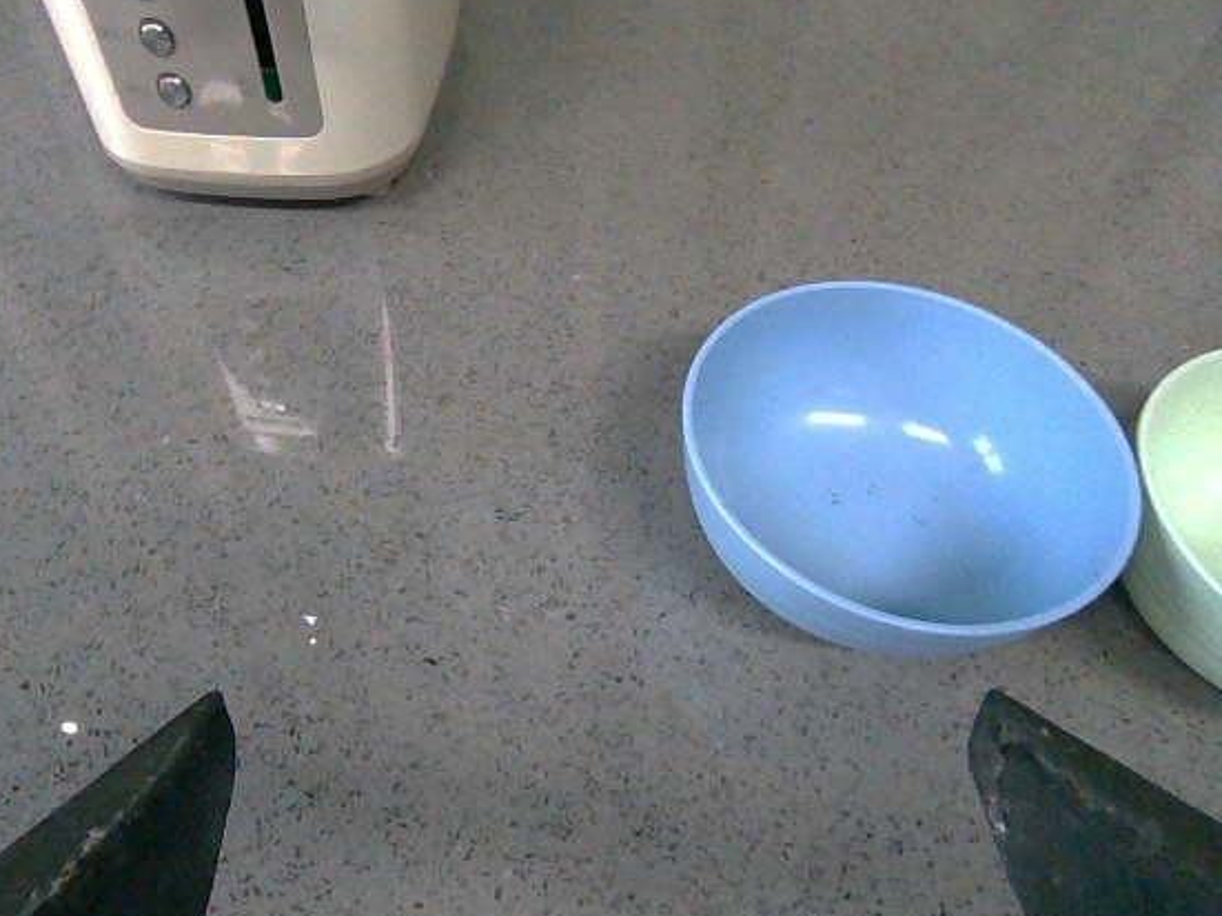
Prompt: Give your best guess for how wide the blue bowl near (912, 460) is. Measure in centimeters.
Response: My estimate is 13.2 cm.

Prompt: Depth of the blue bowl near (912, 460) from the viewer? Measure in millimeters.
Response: Roughly 311 mm.

